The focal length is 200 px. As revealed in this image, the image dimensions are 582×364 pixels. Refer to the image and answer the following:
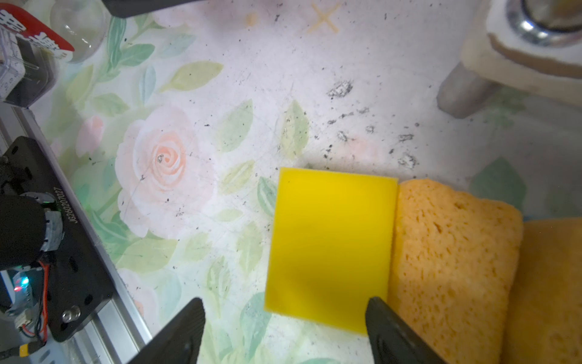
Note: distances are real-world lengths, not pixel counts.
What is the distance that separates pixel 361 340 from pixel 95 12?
38.6 cm

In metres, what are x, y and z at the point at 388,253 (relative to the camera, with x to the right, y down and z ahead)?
(0.057, 0.031, 0.113)

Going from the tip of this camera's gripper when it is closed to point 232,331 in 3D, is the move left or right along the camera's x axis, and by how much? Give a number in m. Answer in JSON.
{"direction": "left", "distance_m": 0.040}

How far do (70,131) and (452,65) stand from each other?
351 mm

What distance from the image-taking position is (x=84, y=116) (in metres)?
0.21

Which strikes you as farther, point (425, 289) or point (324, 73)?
point (324, 73)

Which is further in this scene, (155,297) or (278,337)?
(155,297)

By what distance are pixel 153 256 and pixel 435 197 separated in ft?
0.71

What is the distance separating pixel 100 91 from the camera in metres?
0.21

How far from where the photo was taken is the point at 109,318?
0.608 feet

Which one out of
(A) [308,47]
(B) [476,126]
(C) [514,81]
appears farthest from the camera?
(A) [308,47]

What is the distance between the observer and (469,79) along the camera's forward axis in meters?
0.11

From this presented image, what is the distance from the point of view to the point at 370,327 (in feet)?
0.29

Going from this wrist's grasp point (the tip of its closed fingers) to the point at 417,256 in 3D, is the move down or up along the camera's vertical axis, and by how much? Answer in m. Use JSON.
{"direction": "up", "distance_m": 0.019}

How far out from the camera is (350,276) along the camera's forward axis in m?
0.12

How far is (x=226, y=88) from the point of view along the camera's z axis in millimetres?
178

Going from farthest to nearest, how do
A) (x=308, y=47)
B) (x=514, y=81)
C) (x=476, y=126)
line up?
(x=308, y=47) > (x=476, y=126) > (x=514, y=81)

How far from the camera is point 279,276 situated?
0.415 feet

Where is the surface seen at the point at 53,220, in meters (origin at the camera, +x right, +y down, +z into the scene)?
(-0.213, 0.023, 0.187)

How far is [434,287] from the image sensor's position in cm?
10.5

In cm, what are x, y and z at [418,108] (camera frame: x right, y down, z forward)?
(9.3, -5.5, 14.3)

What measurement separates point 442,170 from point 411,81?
63 millimetres

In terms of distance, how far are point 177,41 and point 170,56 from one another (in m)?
0.01

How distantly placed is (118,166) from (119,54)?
0.362ft

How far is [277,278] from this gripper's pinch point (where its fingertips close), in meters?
0.03

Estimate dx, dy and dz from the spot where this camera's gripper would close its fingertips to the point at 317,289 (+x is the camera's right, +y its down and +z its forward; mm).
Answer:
(20, 3, 26)
